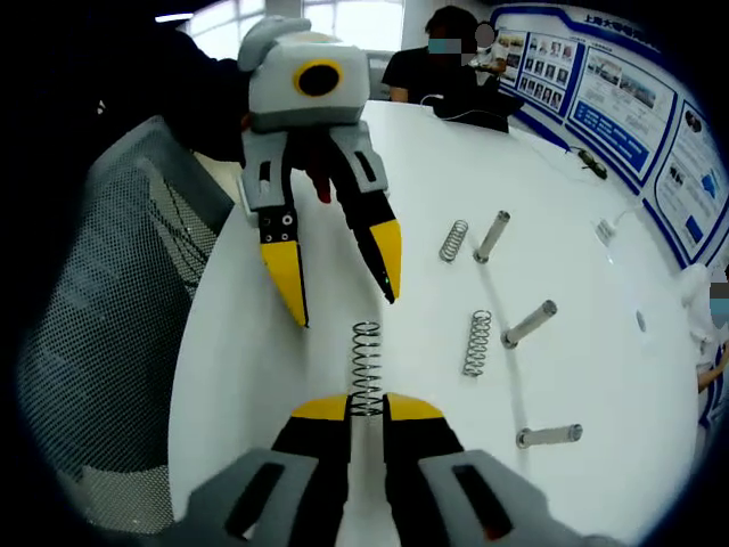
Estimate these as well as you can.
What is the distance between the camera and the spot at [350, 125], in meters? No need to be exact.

Around 0.14 m.

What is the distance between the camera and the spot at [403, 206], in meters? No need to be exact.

Around 0.25 m.

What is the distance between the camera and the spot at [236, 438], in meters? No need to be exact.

Around 0.12 m.

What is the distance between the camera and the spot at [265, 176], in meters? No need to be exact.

Around 0.12 m.

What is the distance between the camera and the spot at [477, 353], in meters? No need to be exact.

Around 0.17 m.

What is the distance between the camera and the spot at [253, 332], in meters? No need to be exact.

Around 0.17 m.

